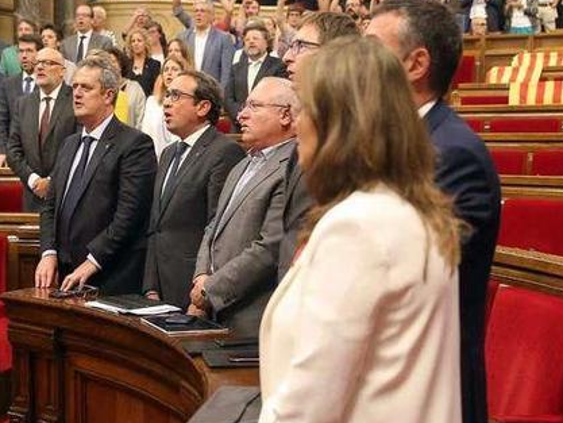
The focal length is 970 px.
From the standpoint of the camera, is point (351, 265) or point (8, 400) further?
point (8, 400)

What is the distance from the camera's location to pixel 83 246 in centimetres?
315

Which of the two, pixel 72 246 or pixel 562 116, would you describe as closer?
pixel 72 246

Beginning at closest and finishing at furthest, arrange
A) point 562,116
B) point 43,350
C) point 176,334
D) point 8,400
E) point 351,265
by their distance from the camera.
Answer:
1. point 351,265
2. point 176,334
3. point 43,350
4. point 8,400
5. point 562,116

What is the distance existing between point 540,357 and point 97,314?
1106 millimetres

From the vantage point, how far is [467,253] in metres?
1.43

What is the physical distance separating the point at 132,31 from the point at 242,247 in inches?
148

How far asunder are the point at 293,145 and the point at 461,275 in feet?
3.67

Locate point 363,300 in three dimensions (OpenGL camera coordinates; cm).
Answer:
(9, -10, -106)

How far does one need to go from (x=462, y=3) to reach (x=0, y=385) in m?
7.67

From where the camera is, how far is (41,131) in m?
4.36

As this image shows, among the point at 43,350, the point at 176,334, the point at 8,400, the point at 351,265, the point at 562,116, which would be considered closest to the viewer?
the point at 351,265

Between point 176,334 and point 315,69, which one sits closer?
point 315,69

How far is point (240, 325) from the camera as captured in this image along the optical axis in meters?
2.41

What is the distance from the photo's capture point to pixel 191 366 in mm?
1914

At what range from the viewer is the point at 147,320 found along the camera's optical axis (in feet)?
7.53

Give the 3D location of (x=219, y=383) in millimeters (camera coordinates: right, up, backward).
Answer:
(-111, -308, -1732)

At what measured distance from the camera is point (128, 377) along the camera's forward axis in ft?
8.04

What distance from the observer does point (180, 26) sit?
10769 mm

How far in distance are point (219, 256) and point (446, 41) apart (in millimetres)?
1181

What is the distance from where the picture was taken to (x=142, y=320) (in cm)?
231

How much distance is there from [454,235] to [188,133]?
6.51ft

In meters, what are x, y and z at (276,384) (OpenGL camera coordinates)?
(-0.01, -0.21, -1.15)
